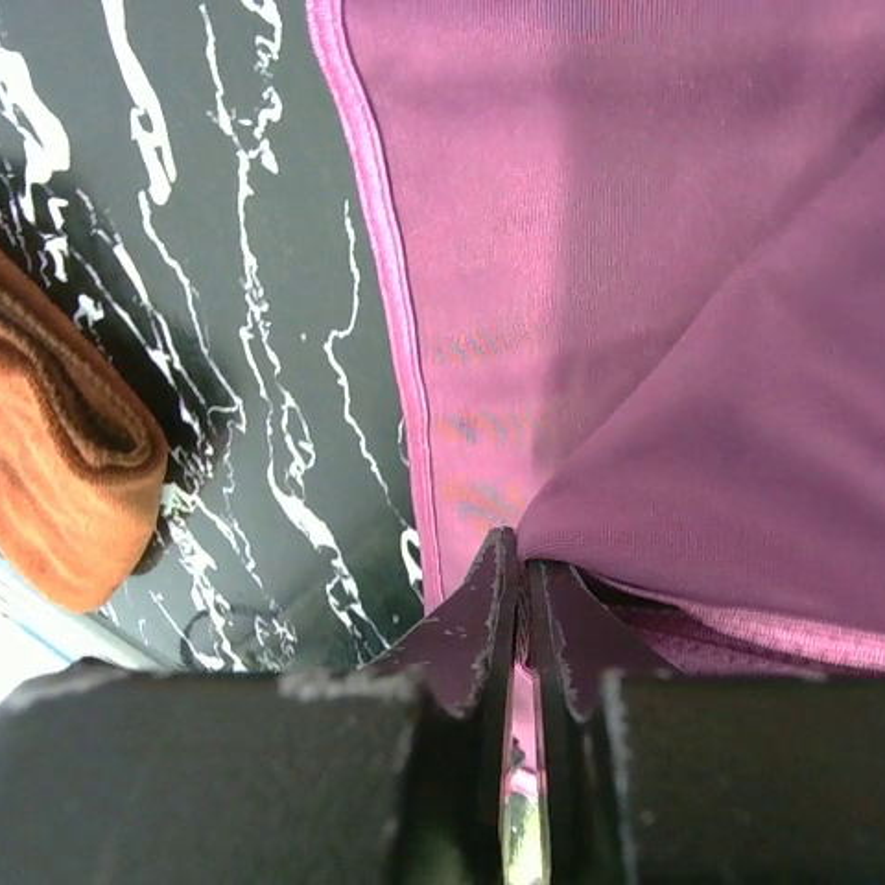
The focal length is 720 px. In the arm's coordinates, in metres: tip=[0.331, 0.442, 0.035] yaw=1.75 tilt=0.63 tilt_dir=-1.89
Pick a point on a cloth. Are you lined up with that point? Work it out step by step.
Cloth: at (52, 450)
Spot straight below the gripper: (575, 491)
Gap right in the picture ≈ -0.189 m
Gap up in the picture ≈ -0.038 m, ignoring height (the point only appears above the landing spot because of the viewpoint)
Picture right, in the arm's axes = (cos(yaw), sin(yaw)) = (cos(1.75), sin(1.75)) = (-0.178, 0.984)
Picture up, in the arm's axes = (-sin(yaw), cos(yaw)) = (-0.984, -0.178)
Move = gap right × picture right + gap up × picture up = -0.189 × (-0.178, 0.984) + (-0.038) × (-0.984, -0.178) = (0.071, -0.179) m
New position = tip + move = (0.331, 0.442) + (0.071, -0.179) = (0.402, 0.263) m
Distance to move = √(0.071² + (-0.179)²) = 0.193 m
Lined up (within 0.02 m)? 0.193 ≥ 0.02, so no
